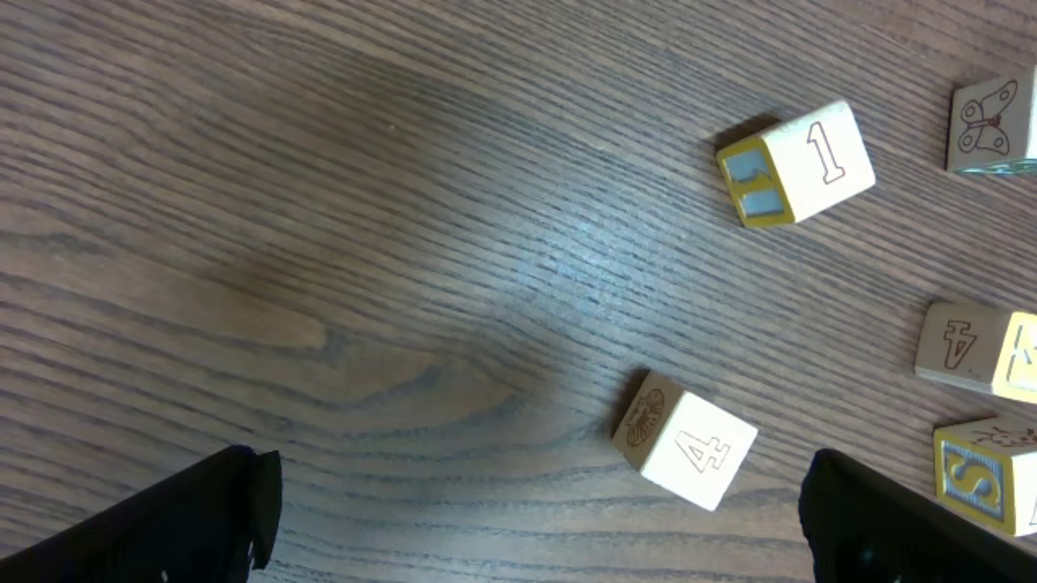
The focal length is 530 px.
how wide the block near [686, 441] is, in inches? approximately 1.6 in
